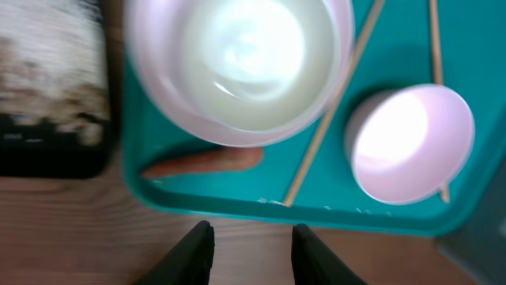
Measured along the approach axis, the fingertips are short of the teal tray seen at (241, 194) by 16.6 centimetres.
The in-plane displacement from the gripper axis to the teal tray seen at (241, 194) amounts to 1.4 centimetres to the left and 10.8 centimetres down.
